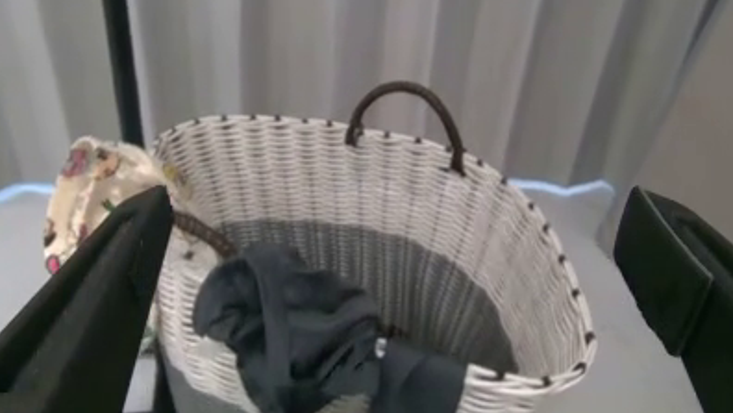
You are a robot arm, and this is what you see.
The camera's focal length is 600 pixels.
[INFO] depth of point (260, 76): 1.24 meters
[INFO] point (400, 125) depth estimate: 1.37 meters
[INFO] distance from camera to point (595, 102): 1.45 meters
[INFO] real distance point (260, 76) to point (372, 232): 0.60 meters
[INFO] estimated depth of point (372, 232): 0.77 meters
